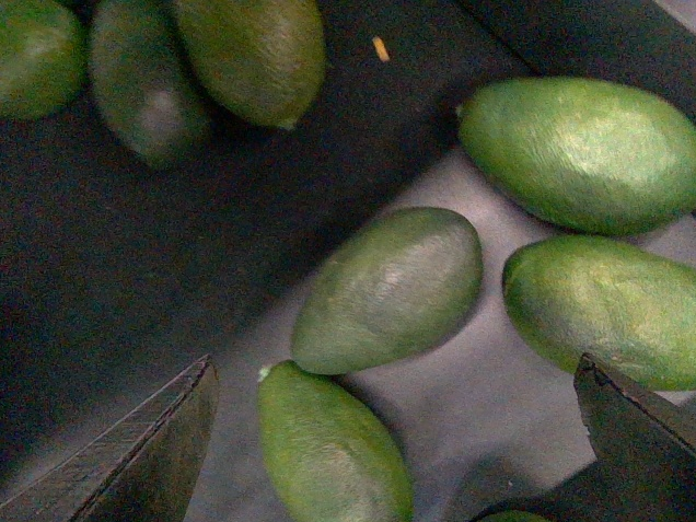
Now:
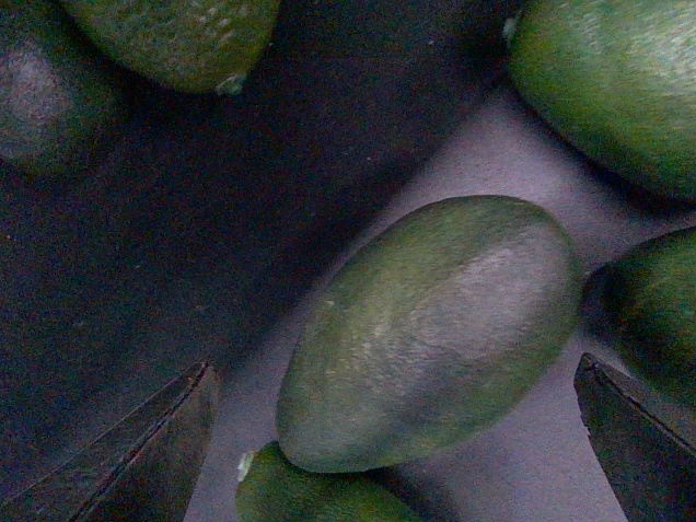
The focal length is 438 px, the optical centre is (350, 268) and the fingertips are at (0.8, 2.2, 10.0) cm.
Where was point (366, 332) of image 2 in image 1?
[354, 277]
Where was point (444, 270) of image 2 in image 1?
[401, 244]
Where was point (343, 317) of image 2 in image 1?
[340, 269]
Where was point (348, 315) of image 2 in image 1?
[344, 267]
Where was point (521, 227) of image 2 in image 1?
[448, 225]
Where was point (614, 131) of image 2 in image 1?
[510, 179]
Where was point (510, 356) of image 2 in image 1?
[433, 295]
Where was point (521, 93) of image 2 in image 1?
[465, 150]
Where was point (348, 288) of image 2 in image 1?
[346, 253]
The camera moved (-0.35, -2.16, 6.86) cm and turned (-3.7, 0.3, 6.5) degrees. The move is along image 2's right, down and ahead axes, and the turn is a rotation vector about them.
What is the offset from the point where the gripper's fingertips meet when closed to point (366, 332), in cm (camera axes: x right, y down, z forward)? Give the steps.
Match in image 1: (354, 277)
Lens distortion: small
Corrected for the turn = (354, 277) rotated by (3.7, -0.3, -6.5) degrees = (351, 248)
Parallax in y = 248 − 332 = -84 px
Pixels from centre = 248 − 268 = -20 px
Depth = (focal length × move down − pixels from centre × move ahead) / parallax = (438 × (-2.16) − (-20) × 6.86) / (-84) = (-946.08 − (-137.2)) / (-84) = -808.88 / (-84) = 9.6 cm
Right of the camera = (x − centre x) × depth / focal length = (366 − 350) × 9.6 / 438 = 0.4 cm
Down from the camera = (y − centre y) × depth / focal length = (332 − 268) × 9.6 / 438 = 1.4 cm
From the fingertips = (right, down, depth) − fingertips = (0.4, 1.4, 9.6) − (0.8, 2.2, 10.0) = (-0.4, -0.8, -0.4) cm
Between the fingers? yes
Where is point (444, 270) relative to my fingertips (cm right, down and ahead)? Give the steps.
Match in image 1: (401, 244)
Lens distortion: small
Corrected for the turn = (401, 244) rotated by (3.7, -0.3, -6.5) degrees = (394, 210)
Parallax in y = 210 − 270 = -60 px
Pixels from centre = 210 − 268 = -58 px
Depth = (focal length × move down − pixels from centre × move ahead) / parallax = (438 × (-2.16) − (-58) × 6.86) / (-60) = (-946.08 − (-397.88)) / (-60) = -548.2 / (-60) = 9.1 cm
Right of the camera = (x − centre x) × depth / focal length = (444 − 350) × 9.1 / 438 = 2.0 cm
Down from the camera = (y − centre y) × depth / focal length = (270 − 268) × 9.1 / 438 = 0.0 cm
From the fingertips = (right, down, depth) − fingertips = (2.0, 0.0, 9.1) − (0.8, 2.2, 10.0) = (1.2, -2.2, -0.9) cm
Between the fingers? no
